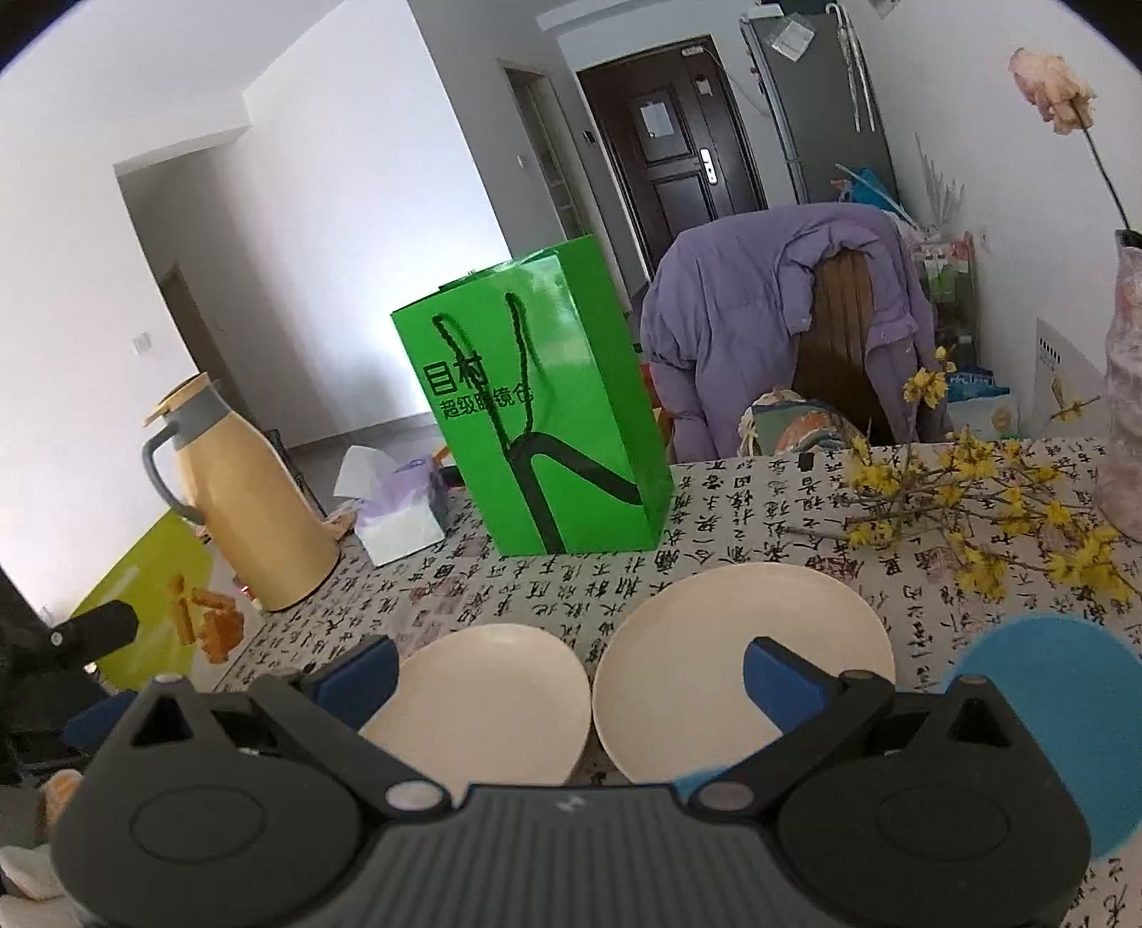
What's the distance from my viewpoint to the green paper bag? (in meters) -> 0.411m
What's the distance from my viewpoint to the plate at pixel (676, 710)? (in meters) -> 0.354m
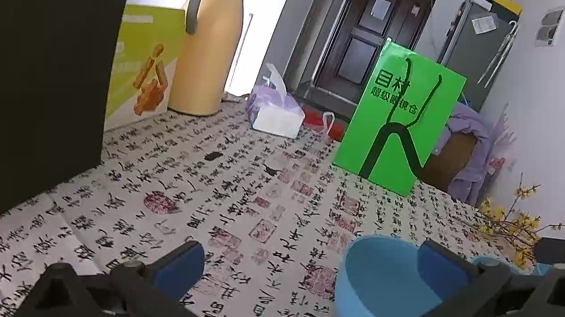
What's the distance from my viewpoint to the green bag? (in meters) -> 0.641m
